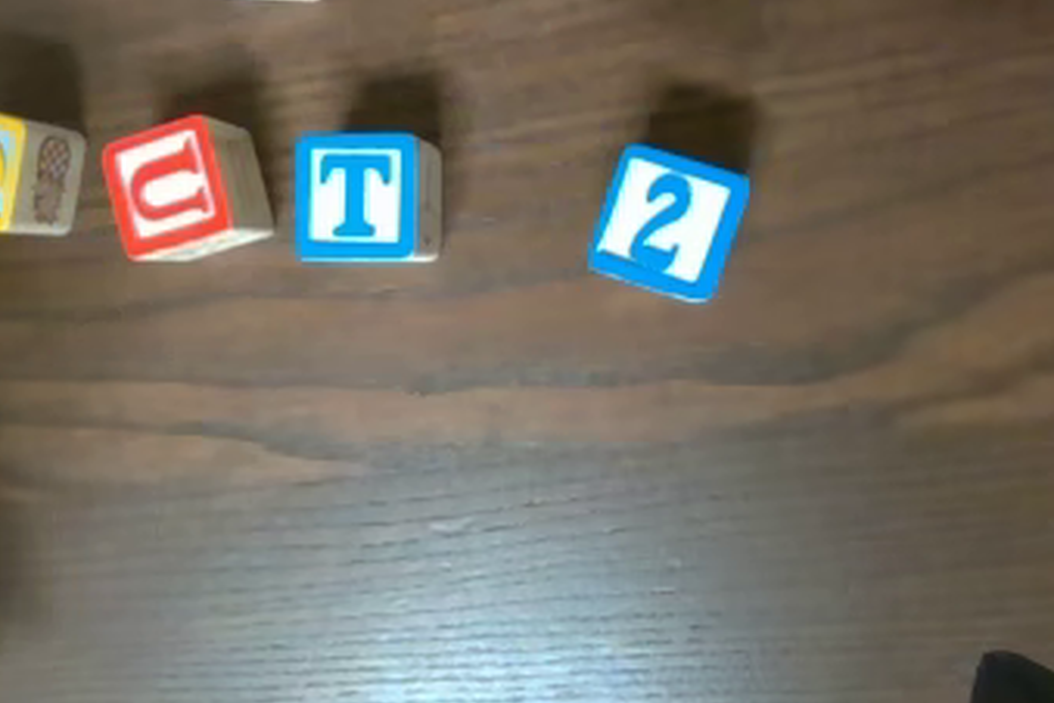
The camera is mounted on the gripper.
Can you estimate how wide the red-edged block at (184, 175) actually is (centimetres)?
3.9 cm
